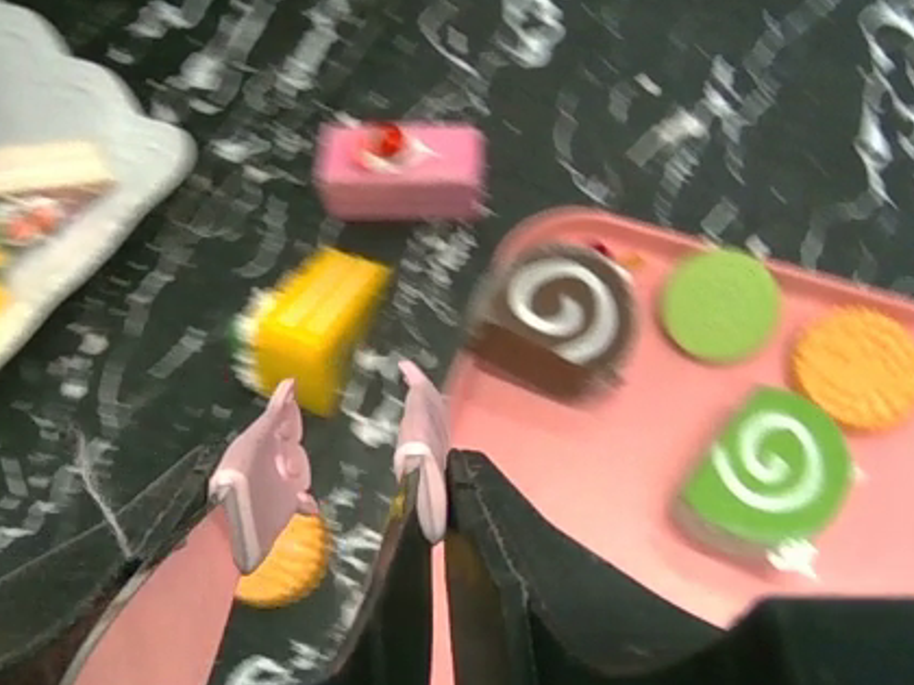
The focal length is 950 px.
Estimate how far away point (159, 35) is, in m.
0.469
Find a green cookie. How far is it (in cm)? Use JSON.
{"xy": [717, 303], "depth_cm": 36.8}
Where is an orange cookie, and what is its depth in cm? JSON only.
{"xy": [858, 364], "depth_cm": 35.4}
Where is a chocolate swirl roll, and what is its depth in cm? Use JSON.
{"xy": [556, 316], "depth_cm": 34.6}
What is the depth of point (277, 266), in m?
0.418
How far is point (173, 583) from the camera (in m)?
0.105
